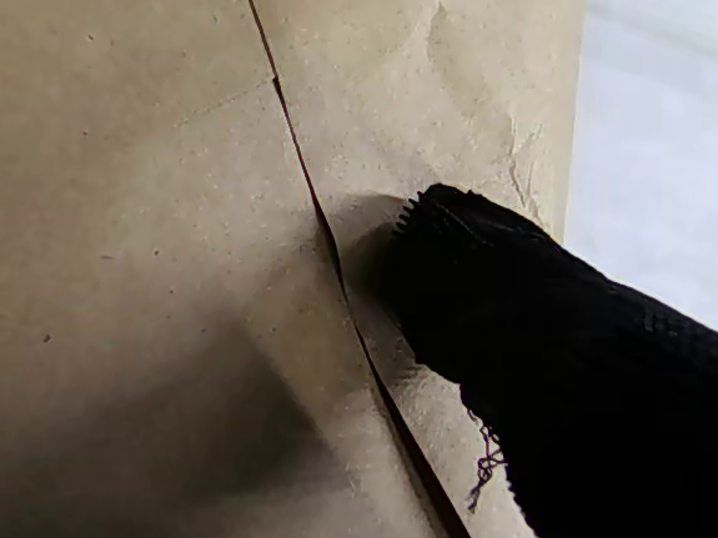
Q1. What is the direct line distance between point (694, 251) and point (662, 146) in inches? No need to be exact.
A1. roughly 4 in

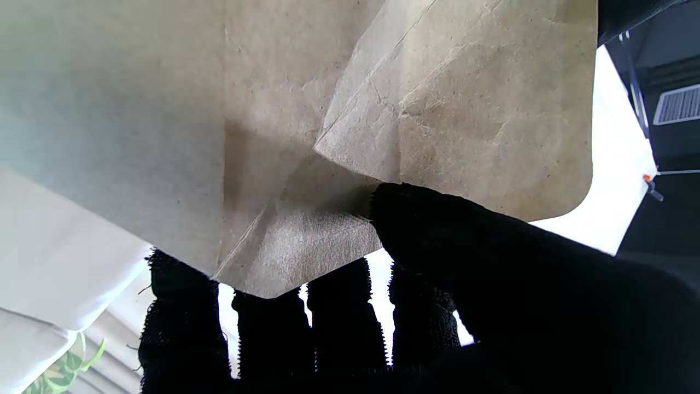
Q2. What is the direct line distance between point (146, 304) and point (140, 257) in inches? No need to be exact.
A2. roughly 3 in

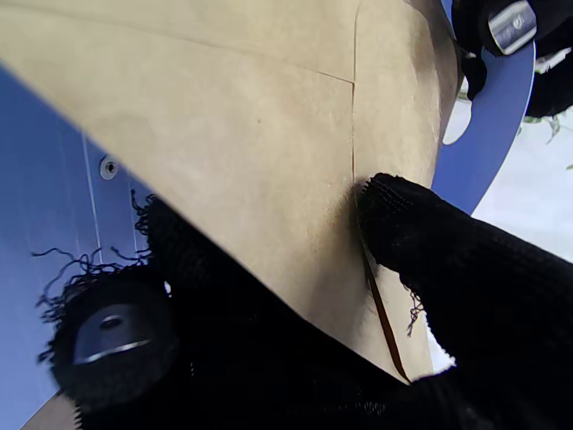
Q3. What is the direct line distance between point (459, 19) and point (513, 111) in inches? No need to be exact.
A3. roughly 2 in

